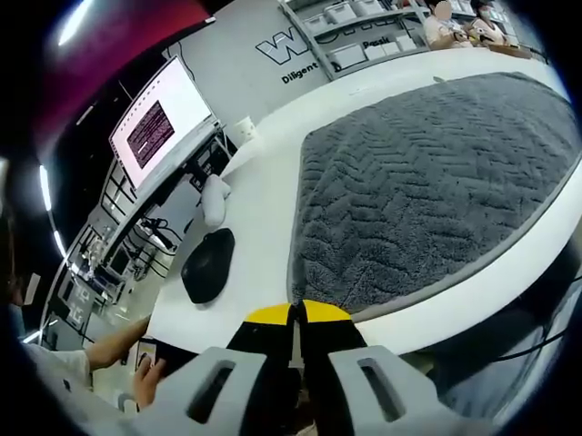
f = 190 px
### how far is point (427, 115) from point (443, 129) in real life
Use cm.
5.0 cm

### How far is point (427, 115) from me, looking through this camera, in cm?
18.6 cm

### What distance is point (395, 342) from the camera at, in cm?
7.9 cm

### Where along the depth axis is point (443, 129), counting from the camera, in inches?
6.1 in

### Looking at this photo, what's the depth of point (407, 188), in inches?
5.4 in

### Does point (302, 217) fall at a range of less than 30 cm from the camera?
yes

